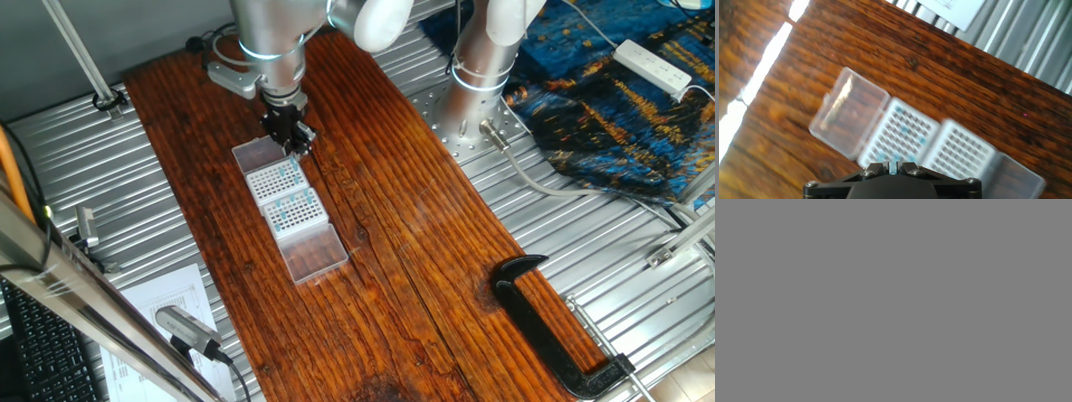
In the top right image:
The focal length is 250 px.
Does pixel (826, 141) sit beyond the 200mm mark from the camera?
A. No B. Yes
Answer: B
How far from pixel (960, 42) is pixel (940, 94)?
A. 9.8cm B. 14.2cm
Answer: A
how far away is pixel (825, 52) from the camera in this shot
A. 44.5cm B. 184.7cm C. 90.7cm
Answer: A
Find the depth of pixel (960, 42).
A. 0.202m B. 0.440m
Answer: B
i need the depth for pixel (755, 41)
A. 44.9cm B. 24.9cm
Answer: A
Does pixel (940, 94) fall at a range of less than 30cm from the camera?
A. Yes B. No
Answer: B
